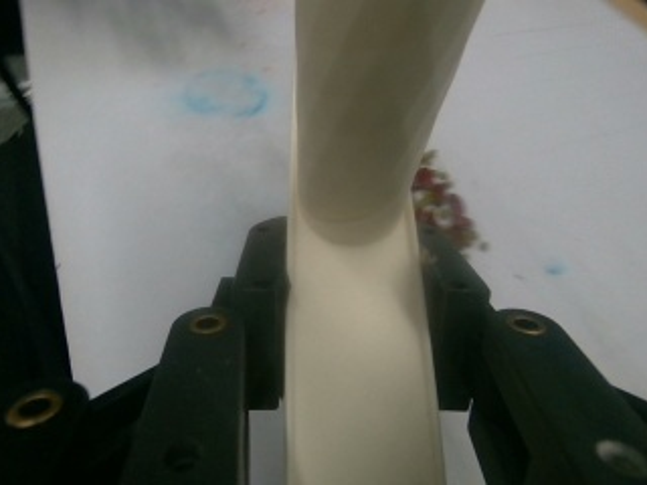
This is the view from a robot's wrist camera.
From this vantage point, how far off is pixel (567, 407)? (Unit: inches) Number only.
2.2
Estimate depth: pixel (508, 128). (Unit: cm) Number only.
29.3
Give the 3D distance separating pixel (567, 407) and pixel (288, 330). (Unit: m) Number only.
0.046
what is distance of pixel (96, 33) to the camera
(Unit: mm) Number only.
278
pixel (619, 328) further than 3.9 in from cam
Yes.
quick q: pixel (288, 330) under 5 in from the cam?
Yes.
